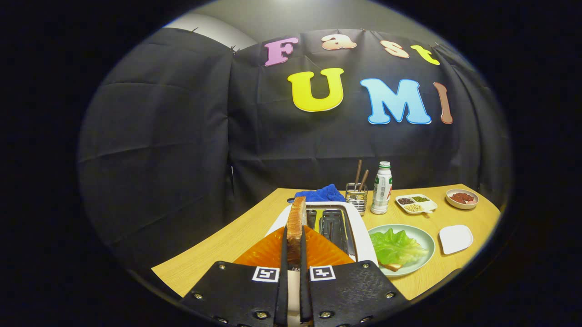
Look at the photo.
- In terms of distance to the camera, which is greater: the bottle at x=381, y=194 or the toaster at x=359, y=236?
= bottle
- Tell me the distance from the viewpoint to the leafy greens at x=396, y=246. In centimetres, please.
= 23.7
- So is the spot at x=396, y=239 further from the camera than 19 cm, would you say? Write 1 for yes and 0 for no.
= 1
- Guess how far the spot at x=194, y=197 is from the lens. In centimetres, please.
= 70.5
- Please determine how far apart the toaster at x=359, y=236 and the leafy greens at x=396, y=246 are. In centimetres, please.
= 21.9
